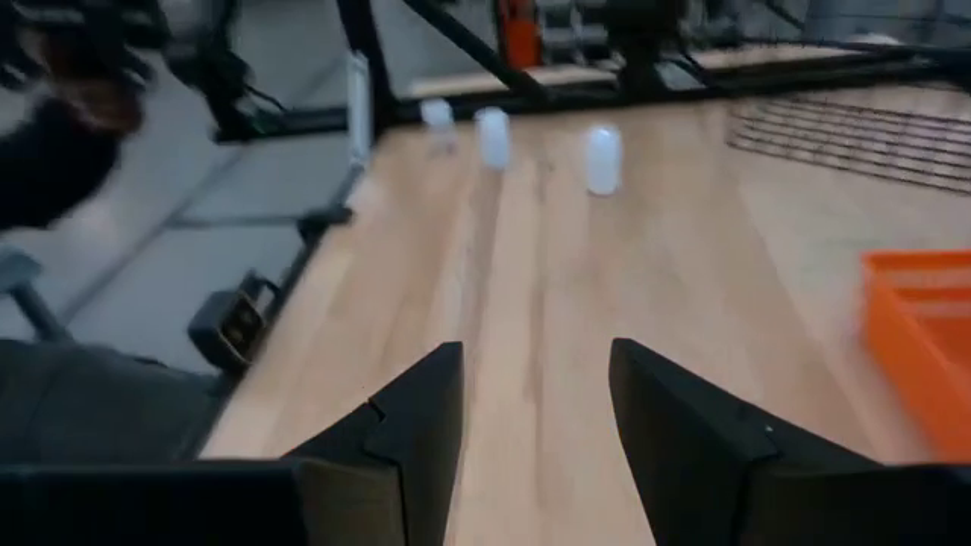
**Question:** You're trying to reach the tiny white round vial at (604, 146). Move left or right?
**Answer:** Right.

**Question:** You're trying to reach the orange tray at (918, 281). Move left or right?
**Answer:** Right.

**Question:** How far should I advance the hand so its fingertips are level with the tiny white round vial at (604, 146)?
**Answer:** That'd be 40.0 cm.

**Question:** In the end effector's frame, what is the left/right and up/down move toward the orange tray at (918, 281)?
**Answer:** Move the gripper 26.7 cm right and 5.7 cm down.

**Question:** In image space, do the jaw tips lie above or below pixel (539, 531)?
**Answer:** In the photo, the jaw tips are above pixel (539, 531).

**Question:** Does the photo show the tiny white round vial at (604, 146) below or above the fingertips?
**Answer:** The tiny white round vial at (604, 146) appears above the fingertips in the photo.

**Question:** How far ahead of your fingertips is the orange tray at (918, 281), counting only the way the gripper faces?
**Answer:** 19.7 cm from the fingertips.

